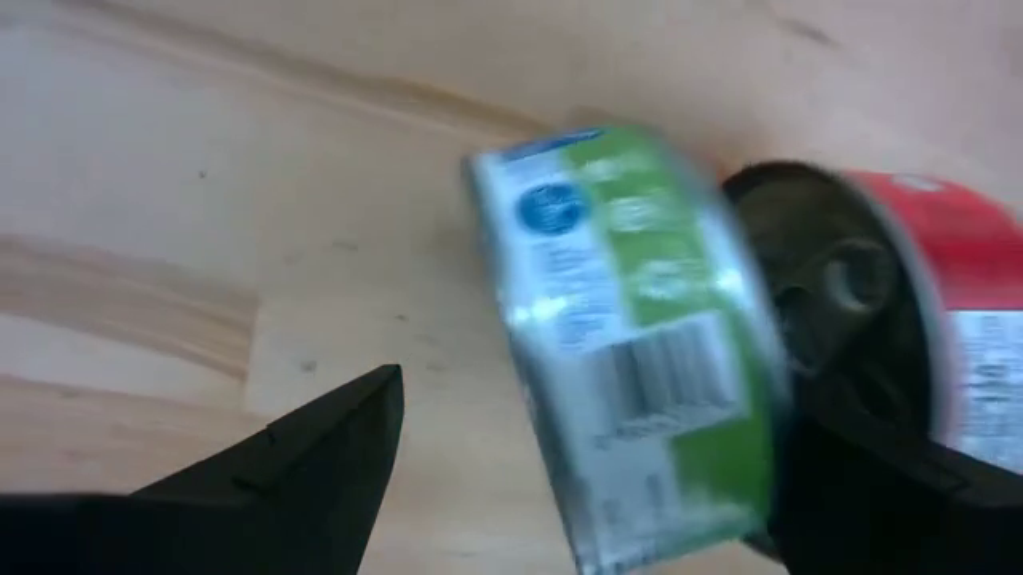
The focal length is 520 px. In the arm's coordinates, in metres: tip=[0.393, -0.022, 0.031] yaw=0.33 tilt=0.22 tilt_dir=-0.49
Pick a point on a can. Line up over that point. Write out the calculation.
Can: at (648, 352)
Going straight down, the gripper lands at: (563, 382)
Gap right in the image: about 0.004 m
Gap up in the image: about 0.027 m
Image right, in the arm's axes = (cos(yaw), sin(yaw)) = (cos(0.33), sin(0.33)) = (0.946, 0.324)
Image up, in the arm's axes = (-sin(yaw), cos(yaw)) = (-0.324, 0.946)
Move = gap right * image right + gap up * image up = 0.004 * (0.946, 0.324) + 0.027 * (-0.324, 0.946) = (-0.005, 0.027) m
New position = tip + move = (0.393, -0.022) + (-0.005, 0.027) = (0.388, 0.005) m
Length of the move = sqrt((-0.005)^2 + 0.027^2) = 0.027 m
Already lined up (within 0.02 m)? 0.027 >= 0.02, so no
